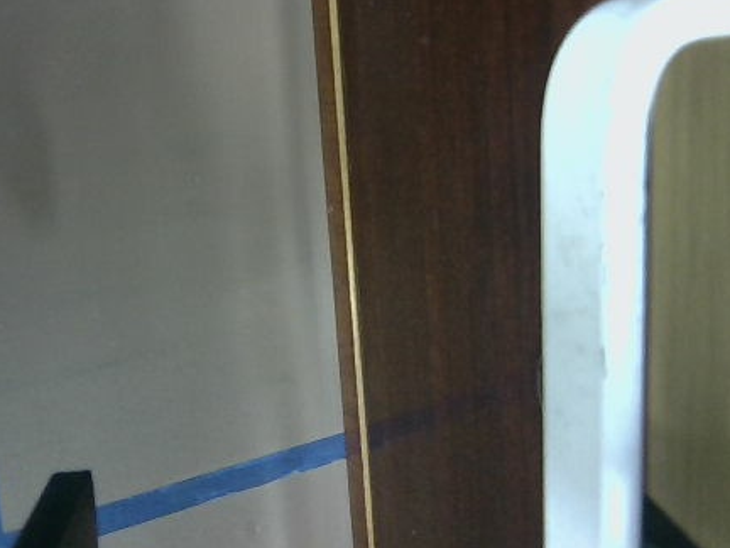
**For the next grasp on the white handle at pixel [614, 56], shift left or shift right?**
right

